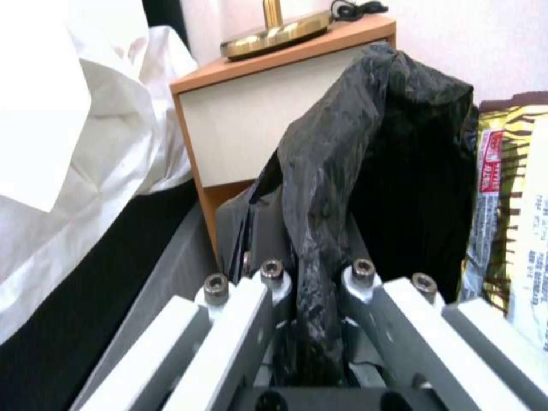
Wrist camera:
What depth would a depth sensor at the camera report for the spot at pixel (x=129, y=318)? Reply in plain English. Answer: Roughly 453 mm.
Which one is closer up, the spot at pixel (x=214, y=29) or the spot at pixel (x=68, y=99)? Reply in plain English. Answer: Pretty sure it's the spot at pixel (x=68, y=99).
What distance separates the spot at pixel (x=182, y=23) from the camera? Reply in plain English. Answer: I'd estimate 788 mm.
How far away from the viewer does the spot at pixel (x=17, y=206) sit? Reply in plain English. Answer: The spot at pixel (x=17, y=206) sits about 268 mm away.
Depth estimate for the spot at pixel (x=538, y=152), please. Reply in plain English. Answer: It's roughly 149 mm from the lens.
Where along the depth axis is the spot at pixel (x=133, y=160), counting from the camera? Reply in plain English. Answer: Maybe 398 mm.
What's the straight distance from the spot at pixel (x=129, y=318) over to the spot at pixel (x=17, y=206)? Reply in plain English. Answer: About 231 mm.
